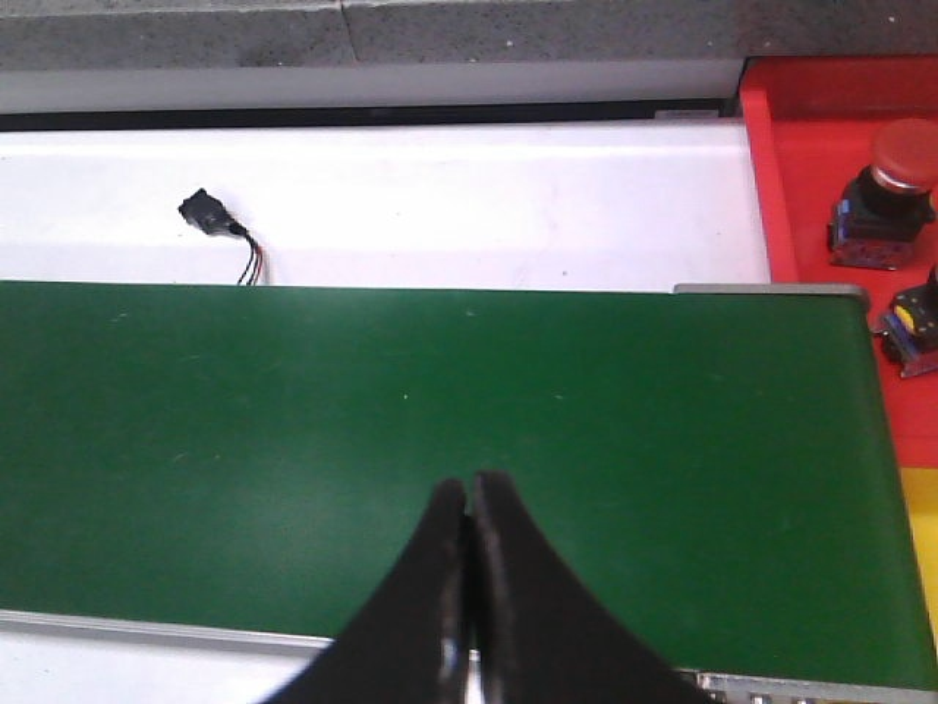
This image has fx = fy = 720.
Input: Turned upside down by a half turn, would the image show the red button at (x=906, y=143) in its right half?
Output: no
Input: If you cut the photo in half but wanted to keep the red button at (x=906, y=143), which half would you keep, right or left?
Output: right
